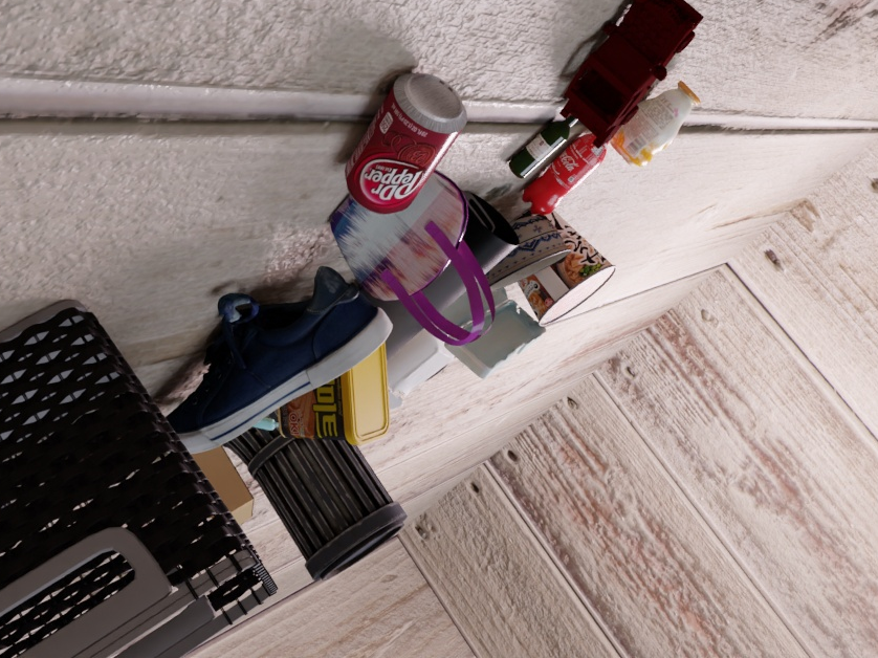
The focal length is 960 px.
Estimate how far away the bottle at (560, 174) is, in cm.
111.8
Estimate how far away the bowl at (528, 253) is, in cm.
114.6
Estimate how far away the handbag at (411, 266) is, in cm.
86.4
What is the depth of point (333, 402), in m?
0.991
